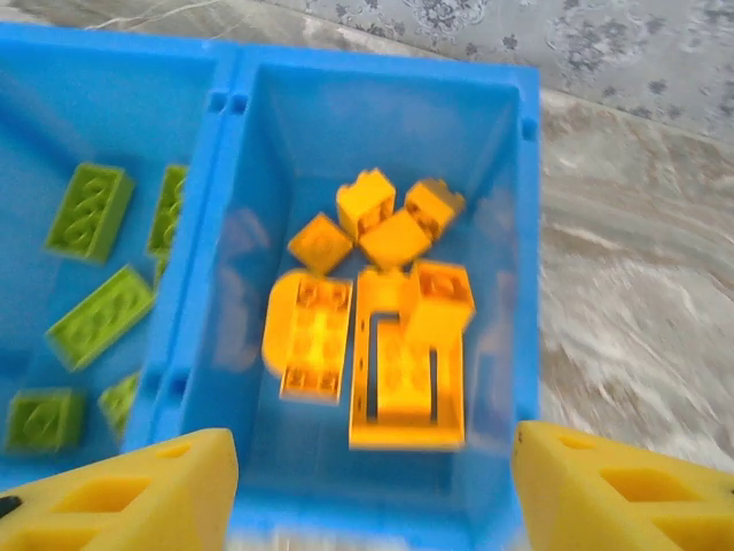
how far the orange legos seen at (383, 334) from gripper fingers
18.2 cm

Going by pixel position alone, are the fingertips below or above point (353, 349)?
below

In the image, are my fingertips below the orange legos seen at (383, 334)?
yes

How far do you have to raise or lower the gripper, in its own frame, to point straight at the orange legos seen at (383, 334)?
down: 7.8 cm

